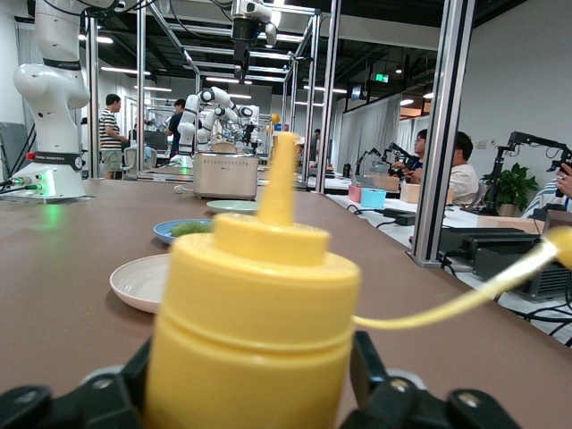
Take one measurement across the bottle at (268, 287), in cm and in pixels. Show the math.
Real size ≈ 5.8 cm
Edge pixels: (168, 273), (356, 301)
Size in pixels = √((356 - 168)² + (301 - 273)²) = 190 px
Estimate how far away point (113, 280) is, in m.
0.44
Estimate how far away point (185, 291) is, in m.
0.10
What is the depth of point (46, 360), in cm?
30.6
